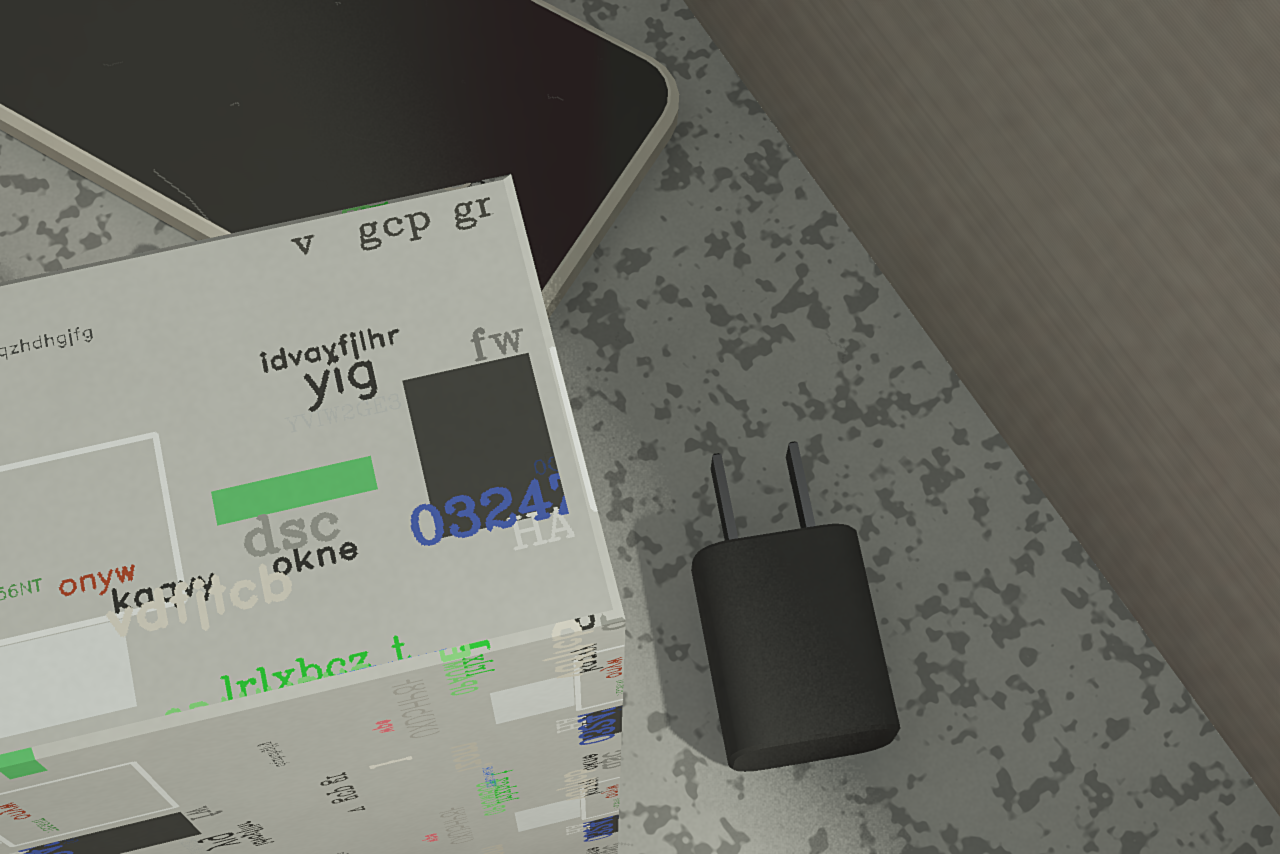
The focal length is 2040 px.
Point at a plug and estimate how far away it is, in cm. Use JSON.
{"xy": [792, 638], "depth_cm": 31.6}
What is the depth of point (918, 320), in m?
0.355
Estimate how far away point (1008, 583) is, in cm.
33.8
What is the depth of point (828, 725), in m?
0.311
